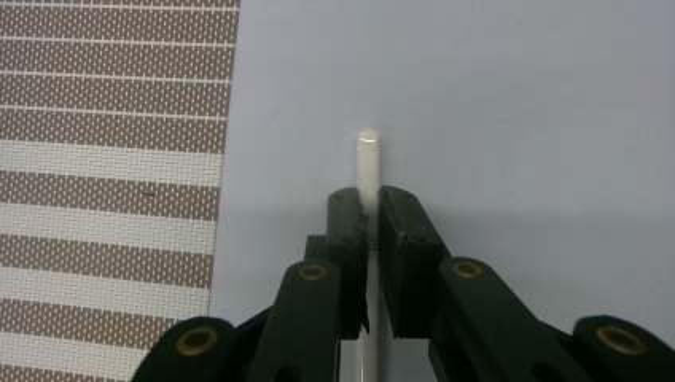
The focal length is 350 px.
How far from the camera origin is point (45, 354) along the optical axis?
0.119 m

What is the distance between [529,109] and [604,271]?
5.4cm

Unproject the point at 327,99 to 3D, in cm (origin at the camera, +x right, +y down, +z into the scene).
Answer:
(-0.3, -3.0, 11.4)

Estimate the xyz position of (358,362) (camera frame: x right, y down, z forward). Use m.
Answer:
(0.007, 0.053, 0.107)

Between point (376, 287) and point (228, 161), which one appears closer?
point (376, 287)

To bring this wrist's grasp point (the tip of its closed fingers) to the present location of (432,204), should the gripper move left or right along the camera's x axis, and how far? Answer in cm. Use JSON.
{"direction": "right", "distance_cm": 2.1}

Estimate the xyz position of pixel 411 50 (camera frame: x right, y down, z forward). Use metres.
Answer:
(0.024, -0.046, 0.112)

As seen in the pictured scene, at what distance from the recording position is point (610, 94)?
0.106 m

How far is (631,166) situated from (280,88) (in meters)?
0.112

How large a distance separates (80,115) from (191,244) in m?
0.062

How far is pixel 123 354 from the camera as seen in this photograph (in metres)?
0.117

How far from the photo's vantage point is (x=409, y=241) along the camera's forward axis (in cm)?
7.0

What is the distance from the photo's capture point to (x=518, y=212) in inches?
4.22

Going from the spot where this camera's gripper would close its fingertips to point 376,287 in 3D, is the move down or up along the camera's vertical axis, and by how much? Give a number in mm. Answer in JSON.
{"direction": "down", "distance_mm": 19}

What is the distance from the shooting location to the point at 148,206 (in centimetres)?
11.8

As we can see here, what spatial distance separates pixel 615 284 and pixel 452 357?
0.239 ft

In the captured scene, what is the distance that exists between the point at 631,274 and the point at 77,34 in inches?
7.91

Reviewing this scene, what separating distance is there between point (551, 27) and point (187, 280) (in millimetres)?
144

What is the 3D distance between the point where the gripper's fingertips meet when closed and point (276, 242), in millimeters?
31

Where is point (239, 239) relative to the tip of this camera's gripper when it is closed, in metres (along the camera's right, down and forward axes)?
(-0.041, 0.009, 0.003)

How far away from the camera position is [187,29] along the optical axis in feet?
0.394

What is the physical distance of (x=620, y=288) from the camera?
103mm

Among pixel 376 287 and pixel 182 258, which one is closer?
pixel 376 287

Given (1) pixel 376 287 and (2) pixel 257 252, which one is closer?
(1) pixel 376 287

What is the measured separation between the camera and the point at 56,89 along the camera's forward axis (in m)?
0.124
